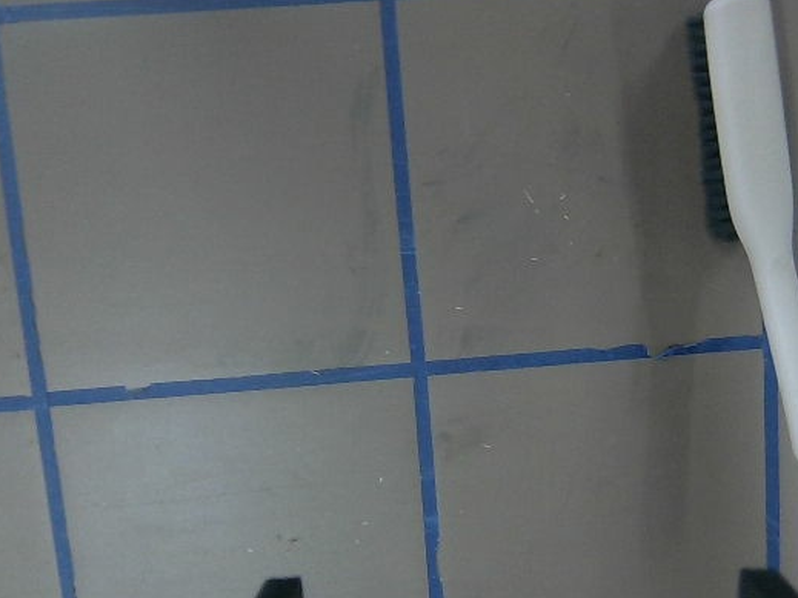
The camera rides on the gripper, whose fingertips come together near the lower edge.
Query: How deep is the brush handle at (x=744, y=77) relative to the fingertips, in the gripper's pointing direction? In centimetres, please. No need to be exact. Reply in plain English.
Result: Along where the gripper points, the separation between its tips and the brush handle at (x=744, y=77) is 27 centimetres.
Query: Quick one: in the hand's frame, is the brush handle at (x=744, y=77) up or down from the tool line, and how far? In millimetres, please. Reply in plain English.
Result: The up/down offset of the brush handle at (x=744, y=77) from the tool axis, in the end effector's frame, is 178 millimetres up.
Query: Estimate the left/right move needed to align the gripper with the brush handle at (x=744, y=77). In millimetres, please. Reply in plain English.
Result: The off-center distance of the brush handle at (x=744, y=77) from the gripper centerline is 148 millimetres to the right.
